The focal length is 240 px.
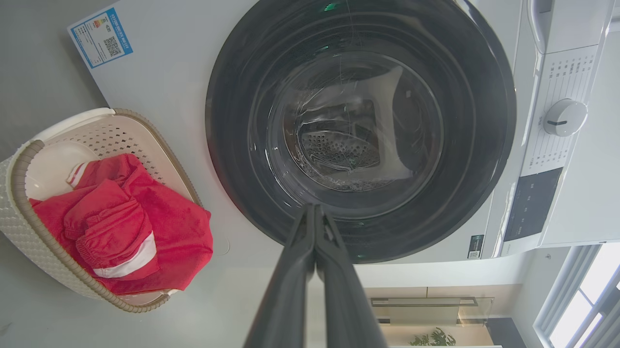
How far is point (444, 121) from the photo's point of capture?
1.073ft

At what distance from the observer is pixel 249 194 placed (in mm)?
390

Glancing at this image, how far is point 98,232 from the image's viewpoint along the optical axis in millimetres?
313

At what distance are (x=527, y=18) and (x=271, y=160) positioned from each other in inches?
15.25

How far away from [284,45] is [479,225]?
1.389 feet

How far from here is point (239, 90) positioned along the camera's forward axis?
315mm

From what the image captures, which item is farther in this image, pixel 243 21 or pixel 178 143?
pixel 178 143

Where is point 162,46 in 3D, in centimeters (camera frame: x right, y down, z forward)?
(-20.3, -19.5, 31.4)

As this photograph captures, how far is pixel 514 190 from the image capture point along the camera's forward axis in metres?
0.36

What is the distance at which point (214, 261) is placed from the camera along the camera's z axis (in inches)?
20.28

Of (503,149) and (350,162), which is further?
(350,162)

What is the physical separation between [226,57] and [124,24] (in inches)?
6.23

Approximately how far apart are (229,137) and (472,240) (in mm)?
454

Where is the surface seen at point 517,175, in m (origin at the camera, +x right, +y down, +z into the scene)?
(0.314, -0.020, 0.350)

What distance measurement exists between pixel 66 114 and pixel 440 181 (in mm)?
611

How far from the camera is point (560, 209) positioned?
1.251 ft

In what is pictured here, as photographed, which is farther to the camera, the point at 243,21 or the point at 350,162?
the point at 350,162

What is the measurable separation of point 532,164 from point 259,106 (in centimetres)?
41.4

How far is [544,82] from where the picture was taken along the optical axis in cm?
28.2

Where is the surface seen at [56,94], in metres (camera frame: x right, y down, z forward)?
(-0.404, -0.151, 0.353)

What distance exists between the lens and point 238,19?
29.2 centimetres
